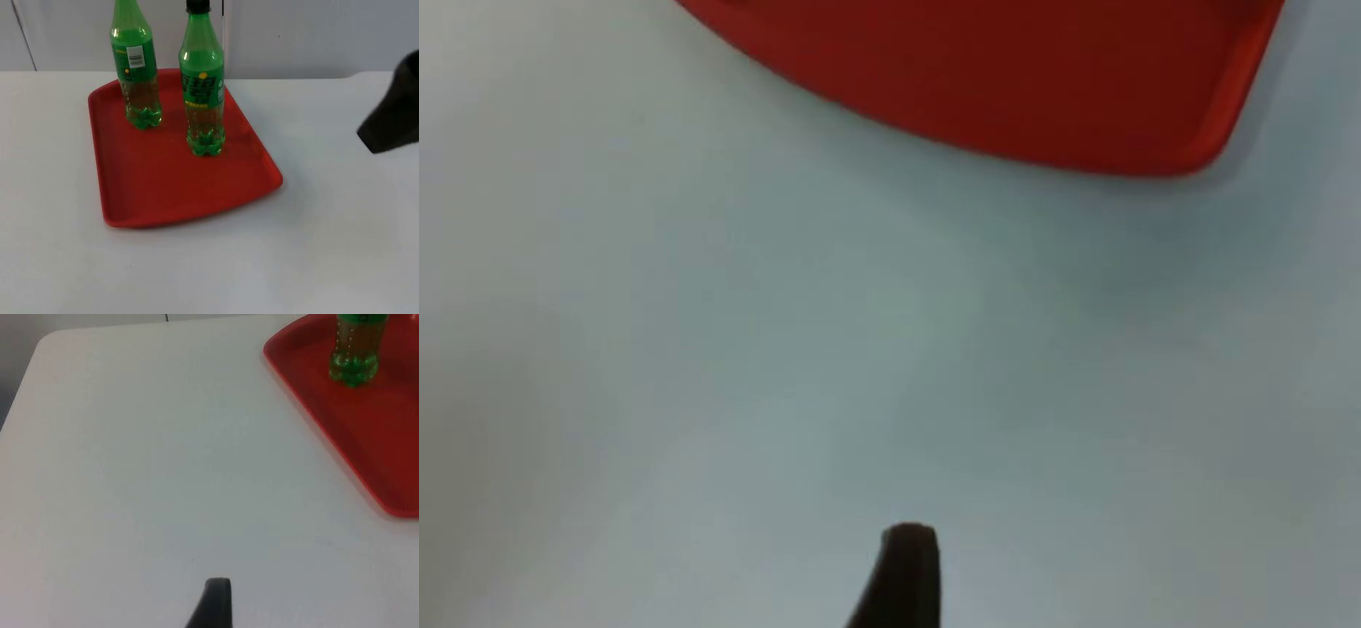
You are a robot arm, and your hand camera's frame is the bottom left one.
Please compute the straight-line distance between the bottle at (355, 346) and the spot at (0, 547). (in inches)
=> Close to 18.5 in.
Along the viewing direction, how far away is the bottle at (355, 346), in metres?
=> Around 0.560 m.
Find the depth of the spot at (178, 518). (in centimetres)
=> It's roughly 48.3 cm from the lens.
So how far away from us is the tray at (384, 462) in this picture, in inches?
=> Maybe 20.1 in.
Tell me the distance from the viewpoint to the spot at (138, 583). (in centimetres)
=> It's about 43.5 cm away.
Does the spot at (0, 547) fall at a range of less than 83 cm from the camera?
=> yes
